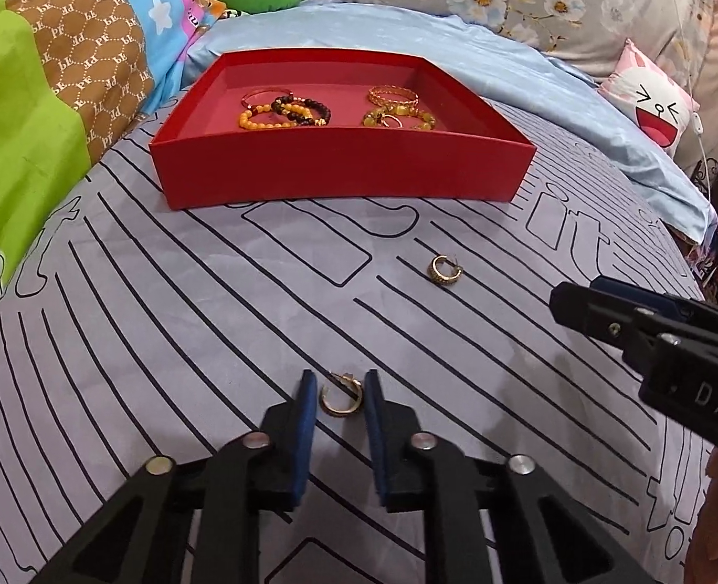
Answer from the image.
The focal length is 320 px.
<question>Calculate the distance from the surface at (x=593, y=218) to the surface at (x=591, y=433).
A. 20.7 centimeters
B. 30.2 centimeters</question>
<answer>A</answer>
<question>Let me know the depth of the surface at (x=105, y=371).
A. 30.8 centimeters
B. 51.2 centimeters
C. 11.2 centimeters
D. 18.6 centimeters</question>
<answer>C</answer>
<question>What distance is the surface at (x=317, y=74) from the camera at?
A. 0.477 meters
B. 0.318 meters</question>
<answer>B</answer>
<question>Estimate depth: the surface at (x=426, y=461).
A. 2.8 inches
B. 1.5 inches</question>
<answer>A</answer>
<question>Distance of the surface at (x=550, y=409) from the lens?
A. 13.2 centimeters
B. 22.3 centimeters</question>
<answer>A</answer>
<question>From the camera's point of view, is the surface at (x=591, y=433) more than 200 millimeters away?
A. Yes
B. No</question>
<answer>B</answer>
